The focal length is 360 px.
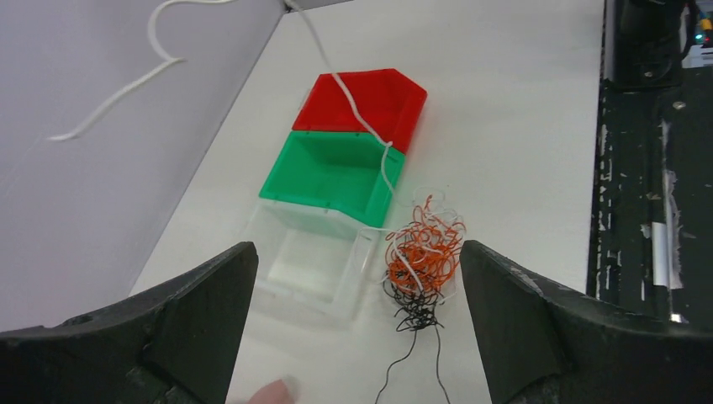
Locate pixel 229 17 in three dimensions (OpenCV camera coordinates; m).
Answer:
(-0.303, -0.426, 0.827)

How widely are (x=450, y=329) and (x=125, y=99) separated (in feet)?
2.164

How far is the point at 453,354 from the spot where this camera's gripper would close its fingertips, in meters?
0.309

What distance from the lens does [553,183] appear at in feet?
1.474

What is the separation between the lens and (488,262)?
0.384 ft

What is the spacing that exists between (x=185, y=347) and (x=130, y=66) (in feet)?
2.389

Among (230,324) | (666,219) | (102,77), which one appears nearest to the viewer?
(230,324)

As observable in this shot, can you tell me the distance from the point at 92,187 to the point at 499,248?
0.650 metres

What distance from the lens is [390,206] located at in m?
0.525

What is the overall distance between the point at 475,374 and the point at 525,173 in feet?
0.829

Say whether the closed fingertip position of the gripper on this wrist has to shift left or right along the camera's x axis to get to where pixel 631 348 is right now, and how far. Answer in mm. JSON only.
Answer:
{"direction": "right", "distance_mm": 43}

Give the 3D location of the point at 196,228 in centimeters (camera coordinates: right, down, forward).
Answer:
(-30.5, 4.7, 66.5)

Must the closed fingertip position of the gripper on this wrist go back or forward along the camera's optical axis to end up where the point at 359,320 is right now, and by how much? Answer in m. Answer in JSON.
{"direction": "forward", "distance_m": 0.312}

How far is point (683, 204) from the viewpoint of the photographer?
1.246 feet

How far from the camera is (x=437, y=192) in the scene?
507mm

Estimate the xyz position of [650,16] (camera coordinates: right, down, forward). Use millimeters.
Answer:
(356, -230, 445)

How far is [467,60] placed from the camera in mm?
607

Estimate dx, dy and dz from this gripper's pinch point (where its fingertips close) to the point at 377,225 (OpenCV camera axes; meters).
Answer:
(0.023, 0.011, 0.330)

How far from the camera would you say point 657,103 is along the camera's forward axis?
44.3cm

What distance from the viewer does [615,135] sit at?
1.464 feet

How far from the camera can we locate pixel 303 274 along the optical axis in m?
0.526

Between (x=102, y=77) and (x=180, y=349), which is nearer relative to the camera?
(x=180, y=349)

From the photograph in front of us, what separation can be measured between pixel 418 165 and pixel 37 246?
592 millimetres

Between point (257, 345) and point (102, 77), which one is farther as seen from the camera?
point (102, 77)

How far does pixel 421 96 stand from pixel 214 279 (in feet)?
1.667

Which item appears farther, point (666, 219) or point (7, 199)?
point (7, 199)

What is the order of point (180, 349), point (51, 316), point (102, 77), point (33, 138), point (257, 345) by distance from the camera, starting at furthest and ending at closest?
1. point (102, 77)
2. point (51, 316)
3. point (33, 138)
4. point (257, 345)
5. point (180, 349)
